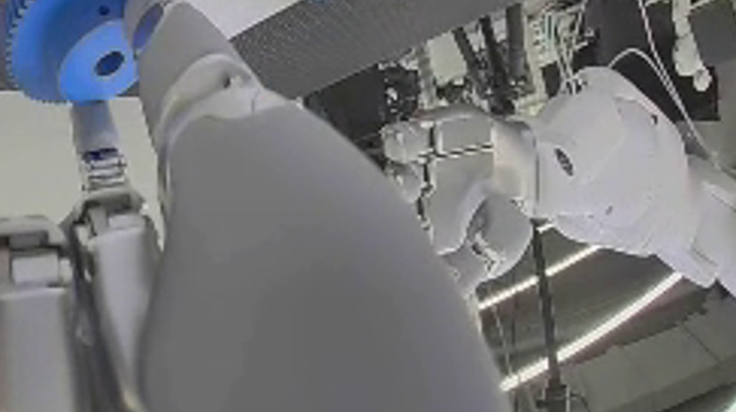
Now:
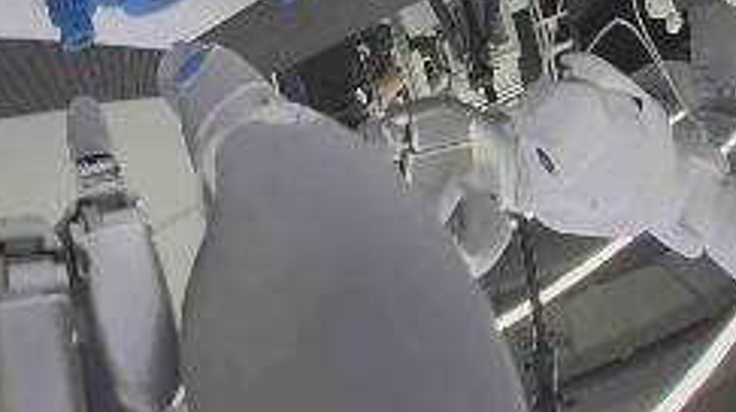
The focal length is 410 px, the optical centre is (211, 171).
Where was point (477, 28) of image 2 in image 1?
[500, 67]
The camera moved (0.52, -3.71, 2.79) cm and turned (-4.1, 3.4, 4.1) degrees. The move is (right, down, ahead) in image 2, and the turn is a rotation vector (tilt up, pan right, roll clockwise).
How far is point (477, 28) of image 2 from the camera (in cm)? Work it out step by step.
Same point in image 1: (500, 67)
Lens distortion: too large to triangulate
Estimated depth ~ 65.3 cm
